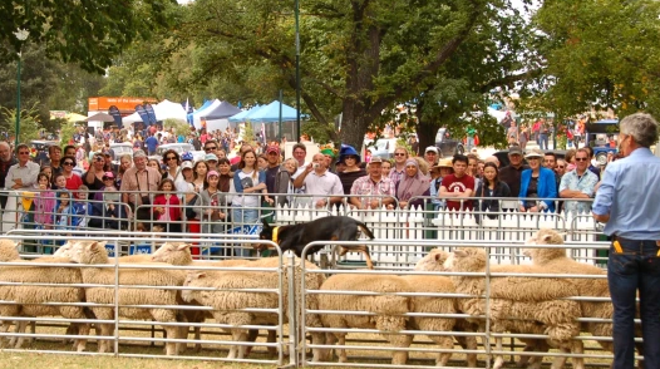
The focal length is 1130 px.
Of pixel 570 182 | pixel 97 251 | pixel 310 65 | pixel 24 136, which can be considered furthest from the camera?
pixel 24 136

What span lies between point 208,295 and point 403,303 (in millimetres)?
1768

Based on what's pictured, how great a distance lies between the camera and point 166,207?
16.5 m

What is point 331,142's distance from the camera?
1420 inches

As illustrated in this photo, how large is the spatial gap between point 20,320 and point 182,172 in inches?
299

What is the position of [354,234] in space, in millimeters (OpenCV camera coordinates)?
(281, 572, 13104)

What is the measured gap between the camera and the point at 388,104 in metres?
30.2

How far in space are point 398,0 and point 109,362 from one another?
67.7 feet

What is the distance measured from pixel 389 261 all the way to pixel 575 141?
41.7m

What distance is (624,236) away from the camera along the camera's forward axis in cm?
849

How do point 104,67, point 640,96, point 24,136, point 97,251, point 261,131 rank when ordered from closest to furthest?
point 97,251, point 104,67, point 640,96, point 24,136, point 261,131

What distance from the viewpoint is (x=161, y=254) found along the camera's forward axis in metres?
10.7

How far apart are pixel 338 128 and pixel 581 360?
26.6 meters

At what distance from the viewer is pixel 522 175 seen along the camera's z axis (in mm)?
16538

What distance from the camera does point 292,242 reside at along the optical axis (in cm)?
1304

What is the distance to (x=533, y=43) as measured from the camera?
31341 mm

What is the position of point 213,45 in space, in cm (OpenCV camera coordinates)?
(-300, -358, 2897)

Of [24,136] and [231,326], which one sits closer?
[231,326]

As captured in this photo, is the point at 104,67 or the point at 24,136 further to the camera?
the point at 24,136

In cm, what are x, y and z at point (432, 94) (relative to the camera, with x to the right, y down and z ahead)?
(270, -237, 2992)

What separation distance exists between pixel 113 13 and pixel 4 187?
11.7 ft

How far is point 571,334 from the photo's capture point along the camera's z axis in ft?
30.5

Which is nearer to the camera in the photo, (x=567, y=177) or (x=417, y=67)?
(x=567, y=177)
